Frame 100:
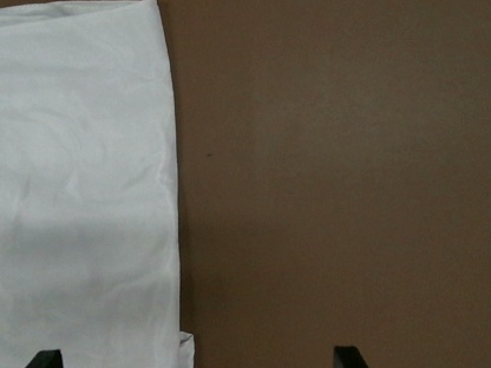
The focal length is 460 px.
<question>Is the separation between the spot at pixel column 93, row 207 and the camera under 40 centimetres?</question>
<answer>No.</answer>
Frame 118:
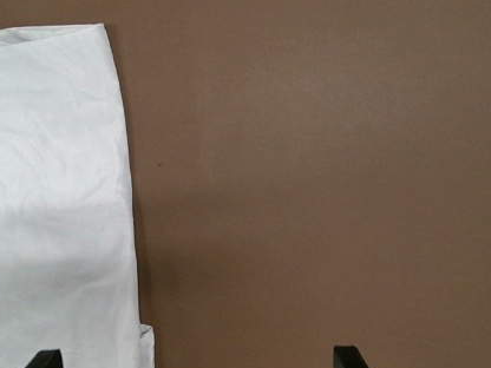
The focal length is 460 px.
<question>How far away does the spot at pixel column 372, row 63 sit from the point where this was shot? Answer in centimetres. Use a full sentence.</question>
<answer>The spot at pixel column 372, row 63 appears at a camera distance of 59.1 centimetres.</answer>
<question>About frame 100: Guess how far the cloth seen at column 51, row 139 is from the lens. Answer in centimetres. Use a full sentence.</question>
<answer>The camera sees the cloth seen at column 51, row 139 at a depth of 55.8 centimetres.</answer>
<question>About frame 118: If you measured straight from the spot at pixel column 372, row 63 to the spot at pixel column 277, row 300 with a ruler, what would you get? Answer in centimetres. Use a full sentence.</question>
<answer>Between the spot at pixel column 372, row 63 and the spot at pixel column 277, row 300, the distance is 33.7 centimetres.</answer>
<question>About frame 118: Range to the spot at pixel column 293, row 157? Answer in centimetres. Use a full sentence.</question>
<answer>The spot at pixel column 293, row 157 appears at a camera distance of 60.4 centimetres.</answer>
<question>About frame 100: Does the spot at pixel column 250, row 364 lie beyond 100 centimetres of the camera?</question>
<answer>No.</answer>
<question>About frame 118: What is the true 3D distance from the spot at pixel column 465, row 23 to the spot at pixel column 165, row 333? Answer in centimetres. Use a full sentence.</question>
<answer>The distance separating the spot at pixel column 465, row 23 and the spot at pixel column 165, row 333 is roughly 56.7 centimetres.</answer>
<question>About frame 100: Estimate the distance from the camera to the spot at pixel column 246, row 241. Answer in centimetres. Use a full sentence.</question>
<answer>From the look of it, the spot at pixel column 246, row 241 is 56.1 centimetres from the camera.</answer>
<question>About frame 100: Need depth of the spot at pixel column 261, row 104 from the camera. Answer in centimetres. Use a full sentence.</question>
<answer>Looking through the camera, the spot at pixel column 261, row 104 is about 55.2 centimetres away.</answer>
